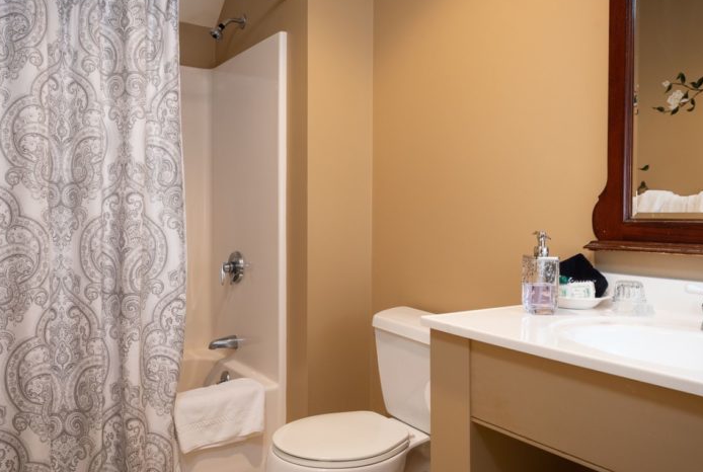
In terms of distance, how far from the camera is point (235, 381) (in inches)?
90.3

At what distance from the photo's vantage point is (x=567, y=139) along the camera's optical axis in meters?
1.63

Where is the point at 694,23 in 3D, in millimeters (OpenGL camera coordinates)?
(820, 507, -1360)

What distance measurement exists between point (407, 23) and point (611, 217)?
3.80 ft

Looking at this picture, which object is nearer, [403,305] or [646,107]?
[646,107]

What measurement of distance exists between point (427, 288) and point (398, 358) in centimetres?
33

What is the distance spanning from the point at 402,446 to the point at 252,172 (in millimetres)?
1389

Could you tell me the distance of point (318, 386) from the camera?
7.40 feet

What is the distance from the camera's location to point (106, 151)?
1900 mm

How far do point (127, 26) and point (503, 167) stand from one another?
1.34 metres

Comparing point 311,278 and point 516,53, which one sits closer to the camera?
point 516,53

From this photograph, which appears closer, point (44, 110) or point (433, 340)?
point (433, 340)

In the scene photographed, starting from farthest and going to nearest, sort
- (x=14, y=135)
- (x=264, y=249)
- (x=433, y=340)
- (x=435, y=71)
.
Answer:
1. (x=264, y=249)
2. (x=435, y=71)
3. (x=14, y=135)
4. (x=433, y=340)

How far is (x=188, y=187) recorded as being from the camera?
3.00m

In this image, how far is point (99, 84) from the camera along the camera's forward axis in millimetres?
1879

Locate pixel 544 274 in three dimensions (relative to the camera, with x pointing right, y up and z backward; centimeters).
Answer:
(49, -10, -144)

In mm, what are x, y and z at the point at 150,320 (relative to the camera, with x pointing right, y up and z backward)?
(-694, -292, -1963)

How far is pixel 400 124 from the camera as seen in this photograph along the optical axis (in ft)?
7.41

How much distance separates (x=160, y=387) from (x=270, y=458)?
1.75 ft

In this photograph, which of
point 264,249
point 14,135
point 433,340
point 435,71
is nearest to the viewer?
point 433,340

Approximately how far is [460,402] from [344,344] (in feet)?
3.66

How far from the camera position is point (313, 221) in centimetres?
224

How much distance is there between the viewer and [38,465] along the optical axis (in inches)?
70.5
